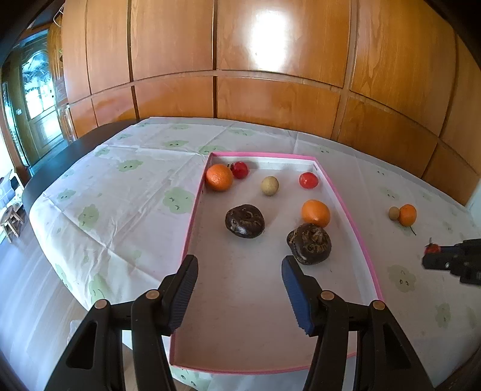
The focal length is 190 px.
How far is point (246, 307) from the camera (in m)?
0.152
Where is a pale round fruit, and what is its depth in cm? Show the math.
Position in the image: (269, 185)
Edges: (260, 186), (279, 186)
Size in the image = 279 - 260 = 19 px
True size ~ 2.6 cm
Depth = focal length * true size / size in the image = 190 * 2.6 / 19 = 26.0 cm
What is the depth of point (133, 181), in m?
0.289
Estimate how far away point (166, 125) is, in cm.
49.5
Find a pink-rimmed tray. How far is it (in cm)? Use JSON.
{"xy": [239, 325], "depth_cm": 13.9}
